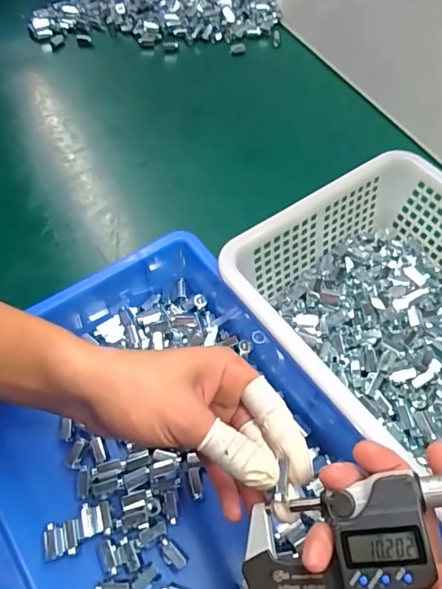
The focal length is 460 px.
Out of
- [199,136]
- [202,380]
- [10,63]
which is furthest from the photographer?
[10,63]

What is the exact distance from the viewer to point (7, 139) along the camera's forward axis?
0.578 meters

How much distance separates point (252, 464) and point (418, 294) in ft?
0.788

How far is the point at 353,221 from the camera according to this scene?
0.446 m

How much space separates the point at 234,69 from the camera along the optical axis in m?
0.653

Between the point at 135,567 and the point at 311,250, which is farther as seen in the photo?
the point at 311,250

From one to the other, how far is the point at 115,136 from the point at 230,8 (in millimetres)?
295

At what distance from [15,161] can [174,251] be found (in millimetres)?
253

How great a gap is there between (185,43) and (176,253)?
1.352 feet

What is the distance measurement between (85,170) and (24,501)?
1.149 feet

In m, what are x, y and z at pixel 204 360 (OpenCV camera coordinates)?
(-0.009, 0.037, 0.265)

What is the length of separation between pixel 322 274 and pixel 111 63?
1.523 ft

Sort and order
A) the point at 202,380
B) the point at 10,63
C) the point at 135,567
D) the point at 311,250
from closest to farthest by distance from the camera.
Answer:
the point at 202,380, the point at 135,567, the point at 311,250, the point at 10,63

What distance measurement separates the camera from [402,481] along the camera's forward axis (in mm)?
214

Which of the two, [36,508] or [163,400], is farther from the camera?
[36,508]

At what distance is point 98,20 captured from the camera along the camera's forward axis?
680mm

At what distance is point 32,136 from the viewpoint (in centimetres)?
56.6

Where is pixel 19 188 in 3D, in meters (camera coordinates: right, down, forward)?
(-0.224, -0.120, 0.522)

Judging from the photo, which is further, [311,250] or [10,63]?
[10,63]

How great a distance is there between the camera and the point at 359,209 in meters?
0.442

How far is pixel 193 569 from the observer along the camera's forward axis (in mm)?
322

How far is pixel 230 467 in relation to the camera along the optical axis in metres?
0.240

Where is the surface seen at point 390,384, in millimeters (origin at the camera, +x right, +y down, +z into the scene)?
(134, 70, 365)
